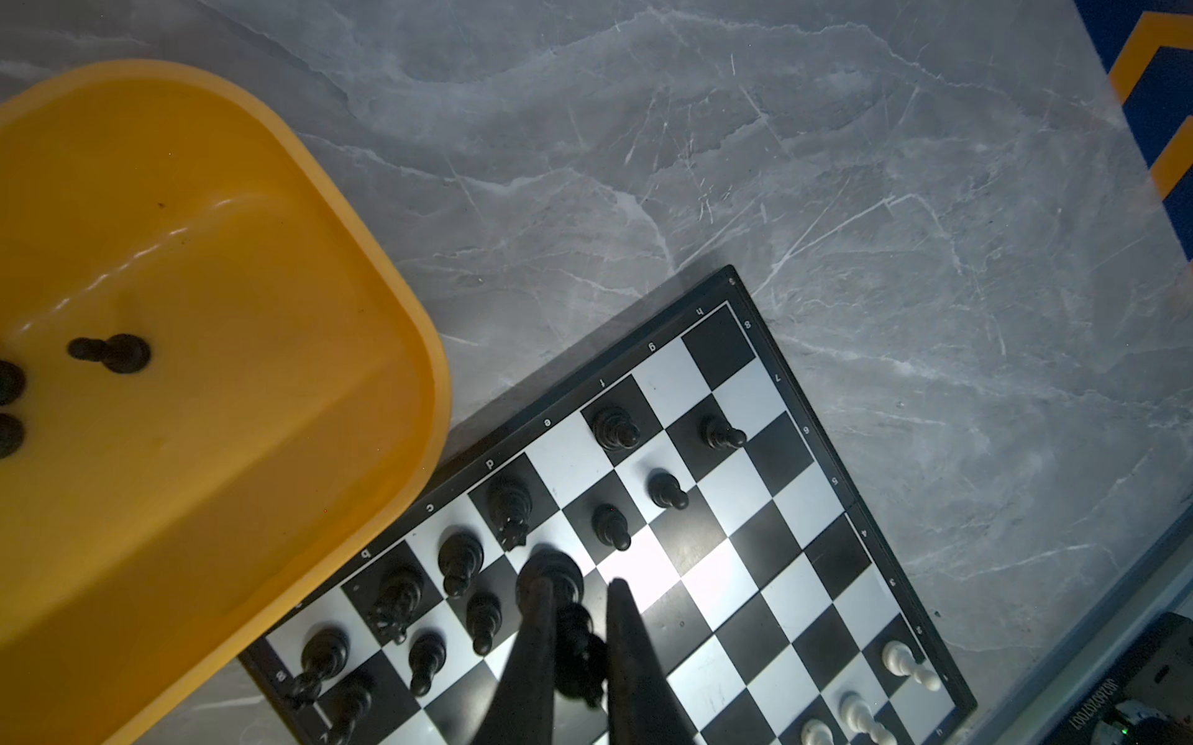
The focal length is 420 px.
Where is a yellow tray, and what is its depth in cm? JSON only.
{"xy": [196, 482], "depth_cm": 18.3}
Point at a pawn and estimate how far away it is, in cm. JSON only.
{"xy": [901, 663], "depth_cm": 22.5}
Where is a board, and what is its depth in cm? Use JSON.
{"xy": [777, 598], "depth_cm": 22.2}
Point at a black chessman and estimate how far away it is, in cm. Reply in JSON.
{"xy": [325, 653], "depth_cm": 17.2}
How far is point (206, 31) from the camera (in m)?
0.194
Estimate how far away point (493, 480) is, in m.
0.195
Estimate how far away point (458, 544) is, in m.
0.186
